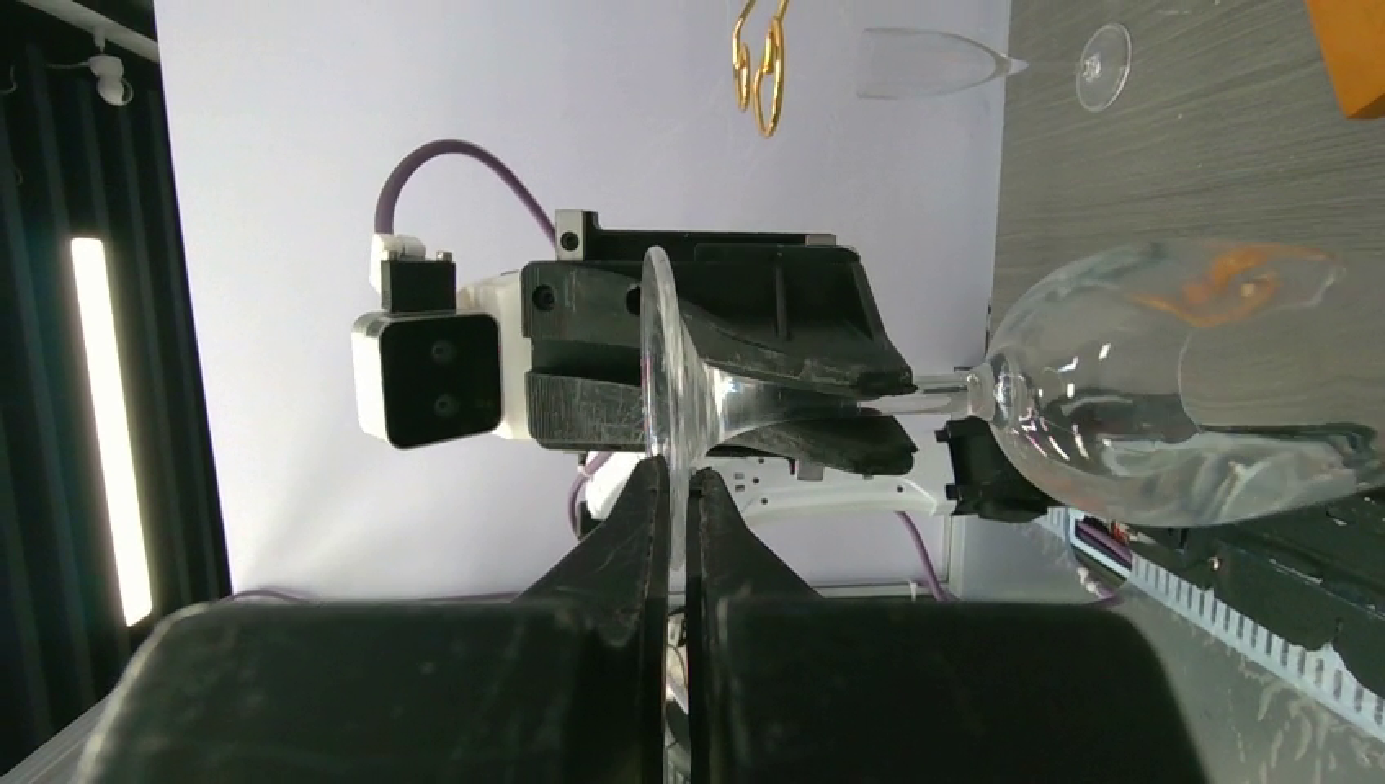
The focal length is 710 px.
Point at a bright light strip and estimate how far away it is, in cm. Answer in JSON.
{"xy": [89, 253], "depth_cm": 198.1}
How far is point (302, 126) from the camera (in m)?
0.782
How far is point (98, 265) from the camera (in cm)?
200.4
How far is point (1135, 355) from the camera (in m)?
0.146
